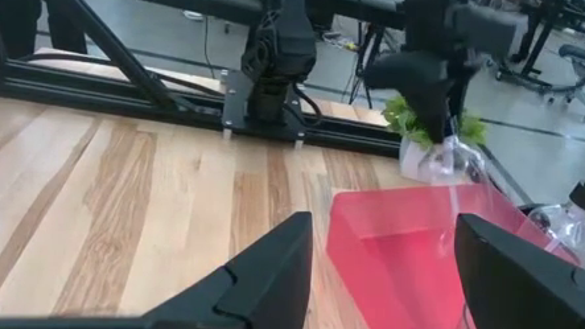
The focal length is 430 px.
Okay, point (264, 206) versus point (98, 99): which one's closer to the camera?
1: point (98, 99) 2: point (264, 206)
2
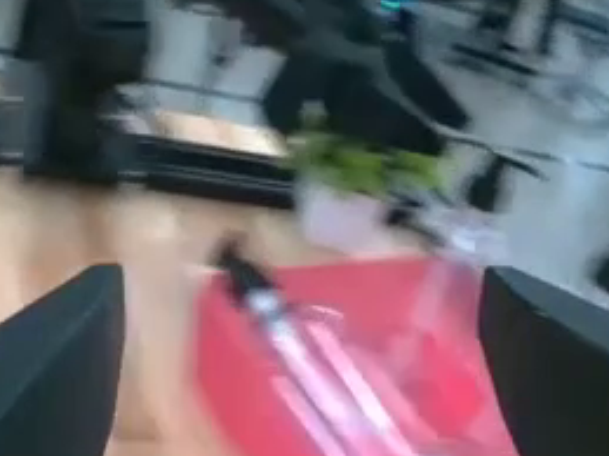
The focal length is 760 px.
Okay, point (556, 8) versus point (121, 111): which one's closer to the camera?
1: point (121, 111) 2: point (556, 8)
1
